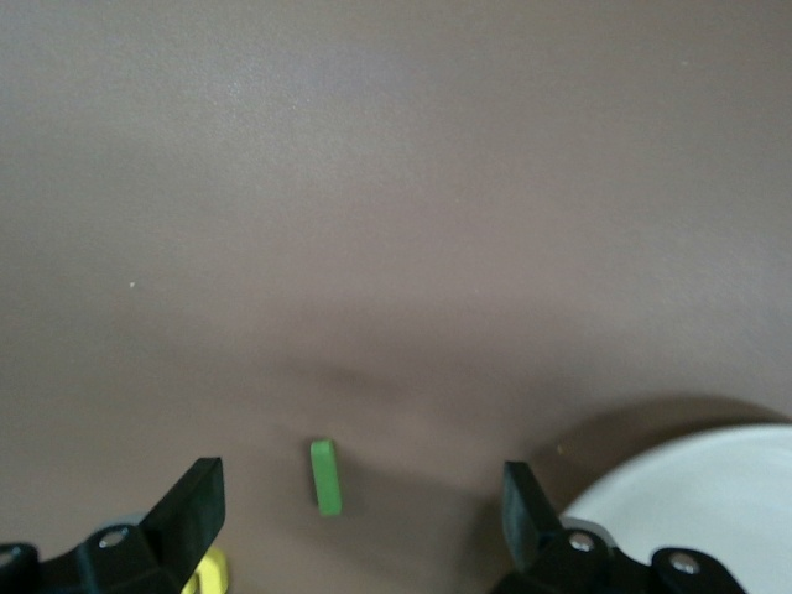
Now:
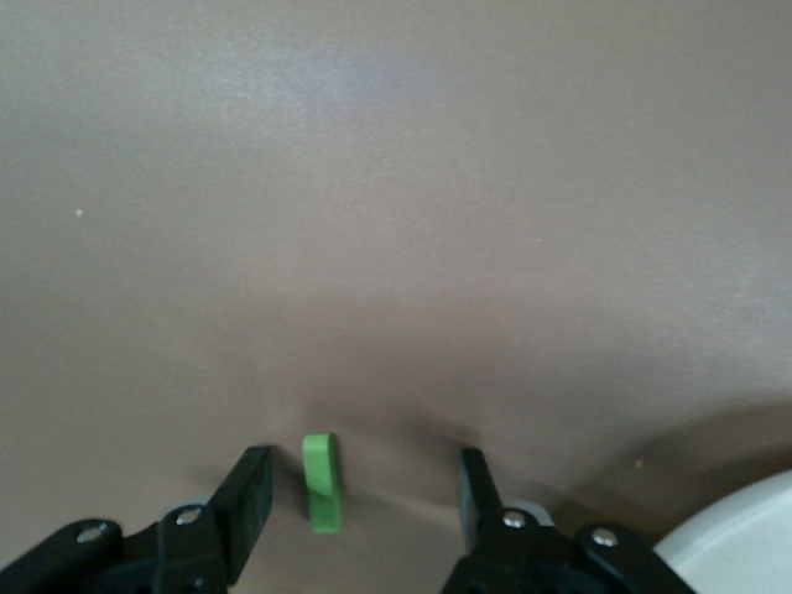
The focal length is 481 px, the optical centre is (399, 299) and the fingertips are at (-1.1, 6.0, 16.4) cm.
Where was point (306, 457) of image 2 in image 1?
[313, 459]
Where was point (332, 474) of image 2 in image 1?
[335, 470]
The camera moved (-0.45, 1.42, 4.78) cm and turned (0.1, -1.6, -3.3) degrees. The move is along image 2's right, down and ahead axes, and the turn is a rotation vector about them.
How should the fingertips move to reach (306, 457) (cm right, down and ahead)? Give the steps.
In image 1: (313, 459)
Lens distortion: small
With the camera's turn undone = (313, 459) rotated by (-0.1, 1.6, 3.3) degrees = (318, 454)
Shift in x = 318 - 306 = 12 px
Pixels from centre = 318 - 399 = -81 px
Depth = (focal length × move right - pixels from centre × move ahead) / shift = (481 × (-0.45) - (-81) × 4.78) / 12 = (-216.45 - (-387.18)) / 12 = 170.73 / 12 = 14.2 cm
Right of the camera = (x - centre x) × depth / focal length = (306 - 399) × 14.2 / 481 = -2.7 cm
Down from the camera = (y - centre y) × depth / focal length = (457 - 299) × 14.2 / 481 = 4.7 cm
Offset = (right, down, depth) - fingertips = (-2.7, 4.7, 14.2) - (-1.1, 6.0, 16.4) = (-1.6, -1.3, -2.2) cm
Between the fingers? maybe
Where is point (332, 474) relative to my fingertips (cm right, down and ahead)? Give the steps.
In image 1: (335, 470)
Lens distortion: small
With the camera's turn undone = (335, 470) rotated by (-0.1, 1.6, 3.3) degrees = (339, 467)
Shift in x = 339 - 332 = 7 px, too small to triangulate
Depth ≈ 15.2 cm
Right of the camera = (x - centre x) × depth / focal length = (332 - 399) × 15.2 / 481 = -2.1 cm
Down from the camera = (y - centre y) × depth / focal length = (474 - 299) × 15.2 / 481 = 5.5 cm
Offset = (right, down, depth) - fingertips = (-2.1, 5.5, 15.2) - (-1.1, 6.0, 16.4) = (-1.0, -0.5, -1.2) cm
Between the fingers? yes
